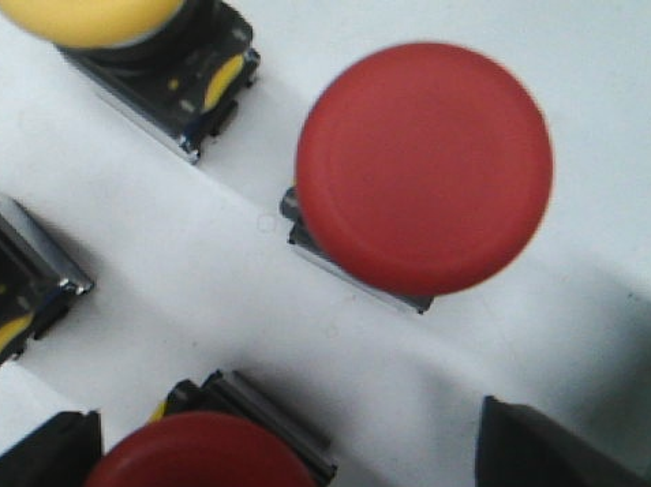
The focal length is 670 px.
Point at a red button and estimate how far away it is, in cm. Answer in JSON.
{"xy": [425, 163], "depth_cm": 9.9}
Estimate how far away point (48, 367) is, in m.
0.175
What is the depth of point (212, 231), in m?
0.176
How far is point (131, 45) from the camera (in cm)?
11.9
